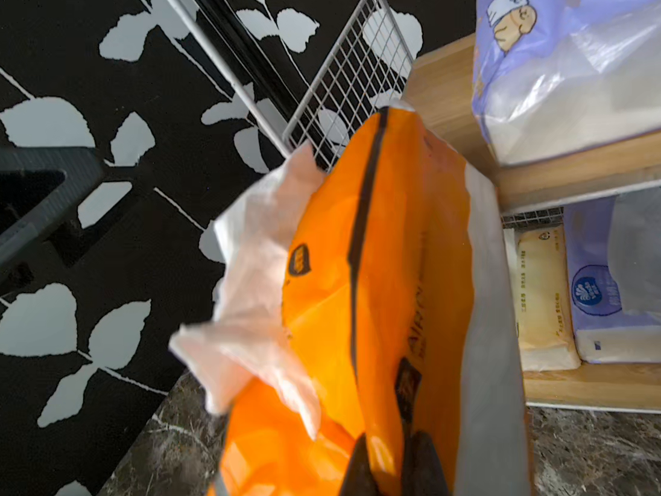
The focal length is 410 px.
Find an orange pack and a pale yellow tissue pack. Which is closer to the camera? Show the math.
Orange pack: pixel (395, 295), depth ≈ 10.5 cm
Pale yellow tissue pack: pixel (536, 250), depth ≈ 39.5 cm
Compare the depths: 10.5 < 39.5
Closer to the camera: orange pack
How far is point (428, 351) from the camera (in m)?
0.11
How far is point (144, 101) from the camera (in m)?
0.63
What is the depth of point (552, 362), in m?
0.35
